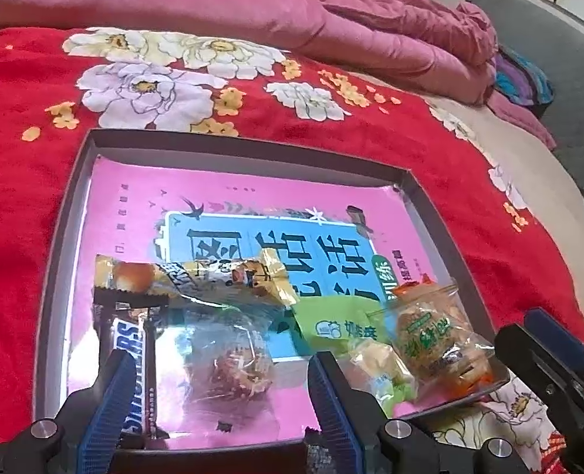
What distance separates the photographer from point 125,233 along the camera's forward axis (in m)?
0.222

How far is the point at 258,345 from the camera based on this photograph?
0.170m

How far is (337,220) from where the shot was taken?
308mm

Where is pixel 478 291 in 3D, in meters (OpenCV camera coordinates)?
(0.159, 0.042, 0.274)

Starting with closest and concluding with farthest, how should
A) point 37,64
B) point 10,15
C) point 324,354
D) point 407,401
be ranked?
1. point 324,354
2. point 407,401
3. point 37,64
4. point 10,15

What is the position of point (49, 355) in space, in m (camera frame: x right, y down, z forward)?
(-0.116, 0.057, 0.140)

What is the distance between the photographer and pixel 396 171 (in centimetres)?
35.3

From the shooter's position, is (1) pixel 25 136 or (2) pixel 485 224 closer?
(1) pixel 25 136

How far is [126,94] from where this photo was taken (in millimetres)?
321

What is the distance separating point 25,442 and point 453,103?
41.03 inches

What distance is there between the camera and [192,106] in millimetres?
336

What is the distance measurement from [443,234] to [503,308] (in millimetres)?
114

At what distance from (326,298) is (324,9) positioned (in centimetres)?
61.5

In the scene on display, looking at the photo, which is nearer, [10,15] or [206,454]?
[206,454]

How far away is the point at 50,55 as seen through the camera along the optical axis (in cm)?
32.4

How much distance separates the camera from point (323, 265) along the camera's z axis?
0.267 metres

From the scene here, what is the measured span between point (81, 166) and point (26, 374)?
148 millimetres

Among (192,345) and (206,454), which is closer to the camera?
(206,454)

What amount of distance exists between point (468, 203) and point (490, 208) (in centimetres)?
5.2

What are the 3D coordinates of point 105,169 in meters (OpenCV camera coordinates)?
(-0.138, -0.053, 0.245)

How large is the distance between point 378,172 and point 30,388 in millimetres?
335

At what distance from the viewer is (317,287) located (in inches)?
9.85

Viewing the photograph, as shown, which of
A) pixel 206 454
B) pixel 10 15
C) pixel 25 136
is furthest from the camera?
pixel 10 15
